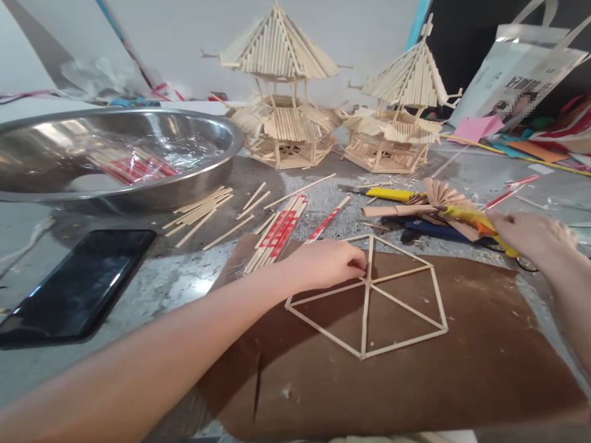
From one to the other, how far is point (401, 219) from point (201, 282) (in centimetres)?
31.0

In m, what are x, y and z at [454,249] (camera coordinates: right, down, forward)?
(0.252, 0.059, 0.283)

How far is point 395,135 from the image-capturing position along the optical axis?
36.6 centimetres

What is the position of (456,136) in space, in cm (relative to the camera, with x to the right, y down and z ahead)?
(50.5, -35.7, 56.4)

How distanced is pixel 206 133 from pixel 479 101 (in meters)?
0.779

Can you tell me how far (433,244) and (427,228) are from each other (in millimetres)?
36

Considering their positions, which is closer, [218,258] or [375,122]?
[218,258]

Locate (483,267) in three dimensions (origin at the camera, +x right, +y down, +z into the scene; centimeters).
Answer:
(27.0, 8.9, 24.8)

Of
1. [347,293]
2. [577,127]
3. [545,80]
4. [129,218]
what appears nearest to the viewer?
[347,293]

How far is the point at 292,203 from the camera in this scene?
38.1cm

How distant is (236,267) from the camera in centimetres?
29.2

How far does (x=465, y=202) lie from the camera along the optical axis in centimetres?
33.2

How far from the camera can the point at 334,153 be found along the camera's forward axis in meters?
0.517

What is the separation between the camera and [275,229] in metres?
0.334

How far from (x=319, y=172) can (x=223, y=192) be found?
0.199 m

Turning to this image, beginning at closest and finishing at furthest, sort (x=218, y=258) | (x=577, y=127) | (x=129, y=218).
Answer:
(x=218, y=258) < (x=129, y=218) < (x=577, y=127)

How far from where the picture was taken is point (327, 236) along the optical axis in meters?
0.323

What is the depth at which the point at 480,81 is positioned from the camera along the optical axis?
1.718 ft

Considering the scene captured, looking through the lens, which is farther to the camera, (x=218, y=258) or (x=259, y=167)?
(x=259, y=167)

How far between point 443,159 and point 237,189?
525 mm

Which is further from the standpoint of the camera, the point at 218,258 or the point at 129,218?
the point at 129,218

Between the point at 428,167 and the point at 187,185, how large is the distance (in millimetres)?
509

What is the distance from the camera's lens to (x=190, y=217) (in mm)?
365
